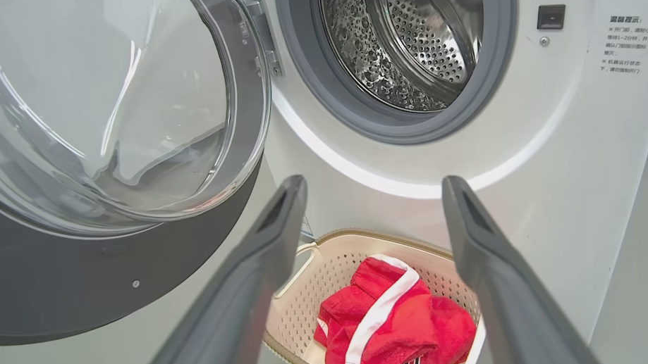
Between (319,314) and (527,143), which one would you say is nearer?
(527,143)

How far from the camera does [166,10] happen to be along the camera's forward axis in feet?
1.08

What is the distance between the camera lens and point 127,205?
1.034 feet

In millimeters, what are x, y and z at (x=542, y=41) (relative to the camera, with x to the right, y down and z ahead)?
(191, -123, 278)

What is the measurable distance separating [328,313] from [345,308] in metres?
0.04

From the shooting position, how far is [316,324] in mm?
582

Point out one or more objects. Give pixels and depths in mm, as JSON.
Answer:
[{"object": "basket", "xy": [305, 316], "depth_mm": 564}, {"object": "clothes", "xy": [389, 331], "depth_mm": 424}]

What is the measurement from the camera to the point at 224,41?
1.285 ft

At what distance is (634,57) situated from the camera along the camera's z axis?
0.754 feet

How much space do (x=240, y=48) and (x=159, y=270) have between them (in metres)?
0.26

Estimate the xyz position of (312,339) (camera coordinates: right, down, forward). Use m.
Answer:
(-0.018, 0.248, 0.575)

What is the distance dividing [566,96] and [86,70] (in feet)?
1.32

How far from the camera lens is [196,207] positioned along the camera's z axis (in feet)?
1.19

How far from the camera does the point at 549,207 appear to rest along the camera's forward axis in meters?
0.35

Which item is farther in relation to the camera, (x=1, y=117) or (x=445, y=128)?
(x=445, y=128)

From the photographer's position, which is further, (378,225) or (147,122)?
(378,225)

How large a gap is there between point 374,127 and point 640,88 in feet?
0.95

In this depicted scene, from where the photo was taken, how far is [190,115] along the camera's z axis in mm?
366
